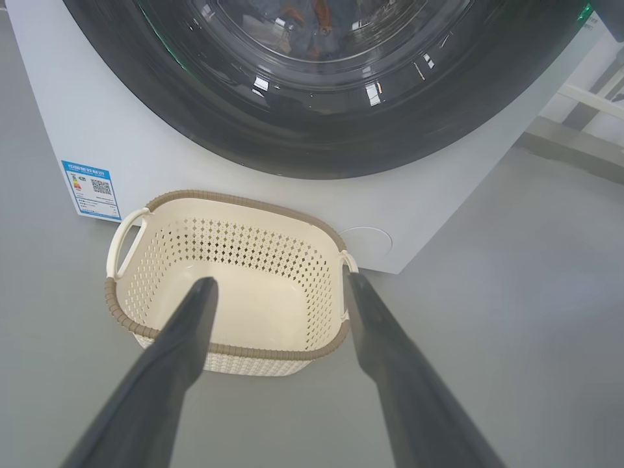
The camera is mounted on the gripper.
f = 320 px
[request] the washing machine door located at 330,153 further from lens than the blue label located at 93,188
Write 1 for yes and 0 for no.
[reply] 0
